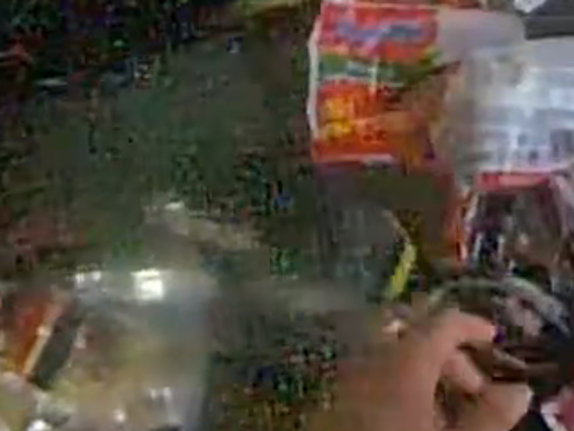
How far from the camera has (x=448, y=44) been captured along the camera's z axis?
0.74 meters

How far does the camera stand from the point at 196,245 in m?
0.75

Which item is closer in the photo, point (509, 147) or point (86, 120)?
point (509, 147)

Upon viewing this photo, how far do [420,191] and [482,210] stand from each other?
1.48 inches

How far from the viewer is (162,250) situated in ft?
2.46

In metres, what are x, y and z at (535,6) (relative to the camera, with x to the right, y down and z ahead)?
(0.147, -0.124, 0.735)

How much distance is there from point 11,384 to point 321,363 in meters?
0.19

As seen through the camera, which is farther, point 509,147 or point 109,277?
point 109,277

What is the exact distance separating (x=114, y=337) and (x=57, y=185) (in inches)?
3.86

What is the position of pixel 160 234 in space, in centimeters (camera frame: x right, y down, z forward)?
(-7.6, 1.1, 74.9)

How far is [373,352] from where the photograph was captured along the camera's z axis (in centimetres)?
74.3

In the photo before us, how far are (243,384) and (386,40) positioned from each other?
0.729 feet

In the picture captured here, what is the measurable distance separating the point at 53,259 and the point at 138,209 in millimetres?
61

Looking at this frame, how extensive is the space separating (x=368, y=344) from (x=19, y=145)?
240mm

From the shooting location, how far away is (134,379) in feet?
2.48

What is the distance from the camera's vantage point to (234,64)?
73.0cm

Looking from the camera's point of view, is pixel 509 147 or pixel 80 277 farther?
pixel 80 277

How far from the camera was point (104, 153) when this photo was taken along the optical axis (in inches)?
29.25

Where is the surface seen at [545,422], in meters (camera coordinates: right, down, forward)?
(0.148, 0.118, 0.717)

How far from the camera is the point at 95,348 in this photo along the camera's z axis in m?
0.76

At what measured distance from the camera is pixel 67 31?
728 mm
